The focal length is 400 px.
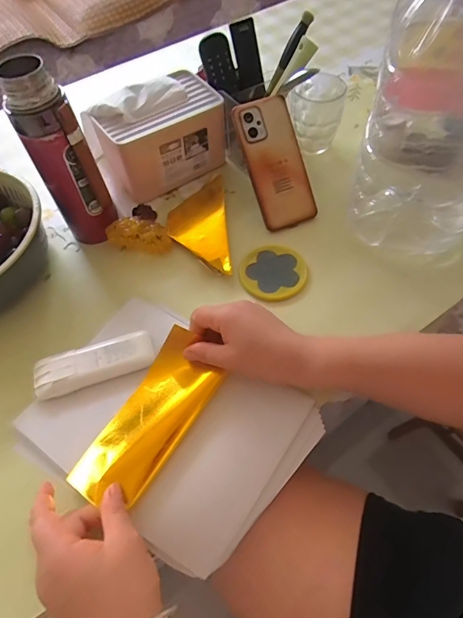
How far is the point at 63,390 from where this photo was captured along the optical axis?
40.9cm

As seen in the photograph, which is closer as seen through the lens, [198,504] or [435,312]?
[198,504]

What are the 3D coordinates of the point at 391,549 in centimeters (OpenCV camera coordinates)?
(17.9, 26.9, 44.4)

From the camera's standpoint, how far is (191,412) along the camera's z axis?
395 millimetres

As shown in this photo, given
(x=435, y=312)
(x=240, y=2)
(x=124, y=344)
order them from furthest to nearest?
(x=240, y=2)
(x=435, y=312)
(x=124, y=344)

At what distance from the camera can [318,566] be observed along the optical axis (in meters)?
0.37

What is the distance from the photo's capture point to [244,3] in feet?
4.23

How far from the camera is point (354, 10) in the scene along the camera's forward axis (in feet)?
2.89

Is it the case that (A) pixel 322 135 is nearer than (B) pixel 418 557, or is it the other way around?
(B) pixel 418 557

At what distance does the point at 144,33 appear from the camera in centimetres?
118.6

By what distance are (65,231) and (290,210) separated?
1.036 feet

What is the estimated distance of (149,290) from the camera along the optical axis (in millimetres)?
524

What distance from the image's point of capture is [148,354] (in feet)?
1.43

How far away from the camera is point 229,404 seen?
395 mm

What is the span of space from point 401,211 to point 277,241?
16.8cm

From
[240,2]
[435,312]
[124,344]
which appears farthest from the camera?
[240,2]

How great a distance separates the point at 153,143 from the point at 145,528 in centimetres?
44.8

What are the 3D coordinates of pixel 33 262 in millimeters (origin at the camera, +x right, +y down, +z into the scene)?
(-254, -60, 509)

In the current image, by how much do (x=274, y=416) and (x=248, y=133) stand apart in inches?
13.92

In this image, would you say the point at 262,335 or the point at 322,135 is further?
the point at 322,135

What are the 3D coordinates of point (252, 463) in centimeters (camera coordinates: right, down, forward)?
(2.0, 14.8, 38.0)

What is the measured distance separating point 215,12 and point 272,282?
1195mm
